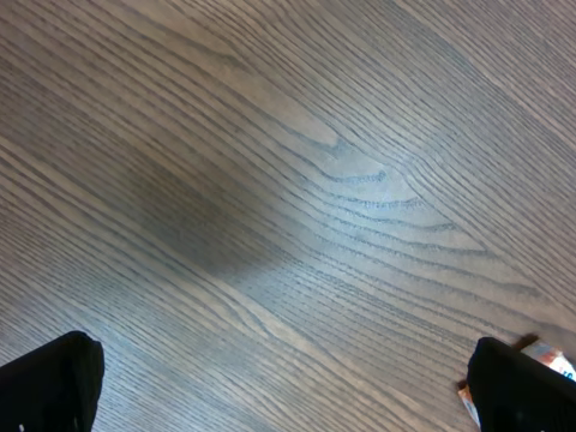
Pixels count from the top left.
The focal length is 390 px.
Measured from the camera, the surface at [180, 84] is 9.5 inches away.
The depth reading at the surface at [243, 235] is 10.2 inches.
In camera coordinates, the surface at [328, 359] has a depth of 10.9 inches.
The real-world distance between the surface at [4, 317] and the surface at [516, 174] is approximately 14.1 inches.
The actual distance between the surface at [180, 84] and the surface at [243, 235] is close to 4.1 inches.
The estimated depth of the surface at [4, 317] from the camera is 9.8 inches.
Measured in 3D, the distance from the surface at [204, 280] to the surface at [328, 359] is 4.1 inches.
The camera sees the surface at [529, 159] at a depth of 10.7 inches.
